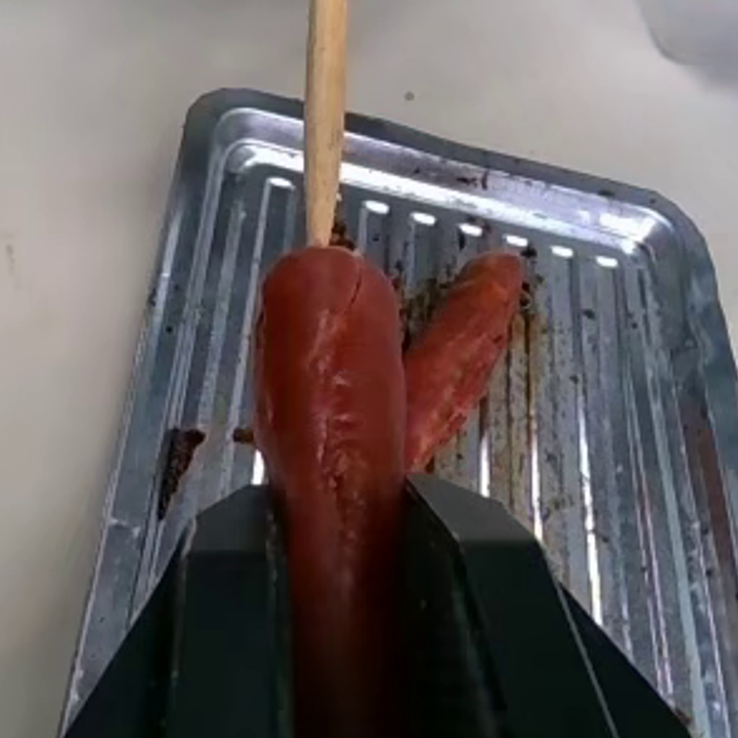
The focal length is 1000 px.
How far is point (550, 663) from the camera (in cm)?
6.6
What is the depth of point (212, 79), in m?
0.25
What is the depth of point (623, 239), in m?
0.25
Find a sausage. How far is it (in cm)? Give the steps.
Position in the image: (453, 355)
Edge pixels: (417, 341), (490, 375)
Span in pixels = √((490 - 417)² + (375 - 341)²) = 81 px
Physical span ≈ 1.7 cm
Distance from the camera = focal length × physical span / span in pixels = 1000 × 1.7 / 81 = 21.0 cm
